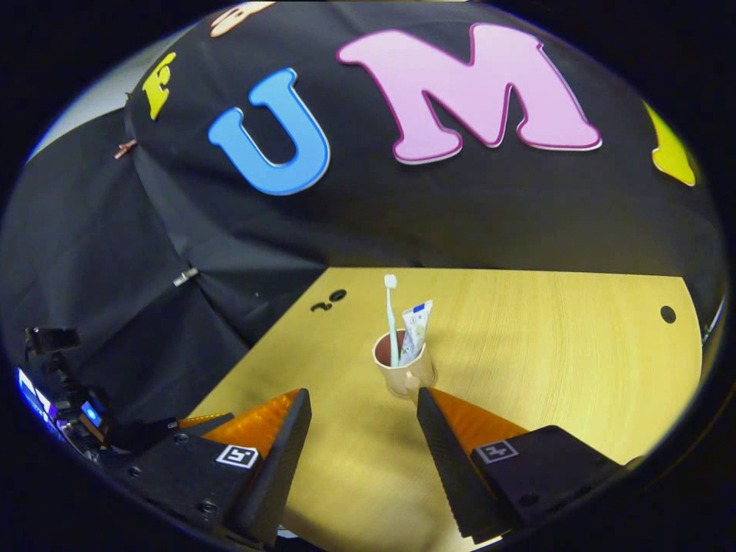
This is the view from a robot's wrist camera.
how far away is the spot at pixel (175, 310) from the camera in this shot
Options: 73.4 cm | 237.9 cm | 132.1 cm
73.4 cm
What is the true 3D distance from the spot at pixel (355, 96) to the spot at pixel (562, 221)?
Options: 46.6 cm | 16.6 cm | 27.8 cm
46.6 cm
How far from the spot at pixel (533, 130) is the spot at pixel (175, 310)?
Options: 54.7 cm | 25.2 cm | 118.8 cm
118.8 cm
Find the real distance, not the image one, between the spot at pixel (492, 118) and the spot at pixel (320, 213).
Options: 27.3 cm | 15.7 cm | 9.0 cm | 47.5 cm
47.5 cm
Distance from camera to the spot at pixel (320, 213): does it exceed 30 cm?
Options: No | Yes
Yes
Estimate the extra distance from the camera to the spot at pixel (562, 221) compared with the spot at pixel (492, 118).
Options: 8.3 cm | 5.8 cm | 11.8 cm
8.3 cm
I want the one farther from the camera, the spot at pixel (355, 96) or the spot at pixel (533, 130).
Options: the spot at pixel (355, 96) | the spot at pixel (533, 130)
the spot at pixel (355, 96)
